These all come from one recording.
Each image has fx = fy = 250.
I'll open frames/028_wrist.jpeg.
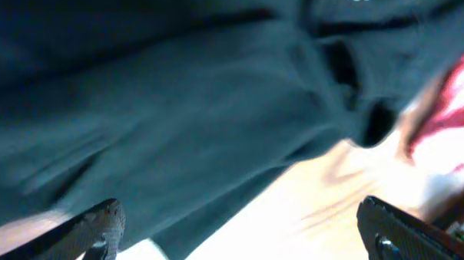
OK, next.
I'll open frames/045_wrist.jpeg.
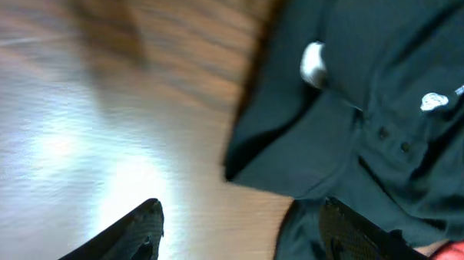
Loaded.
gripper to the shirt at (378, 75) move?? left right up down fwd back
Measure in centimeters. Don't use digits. twelve centimetres to the right / two centimetres up / thirteen centimetres forward
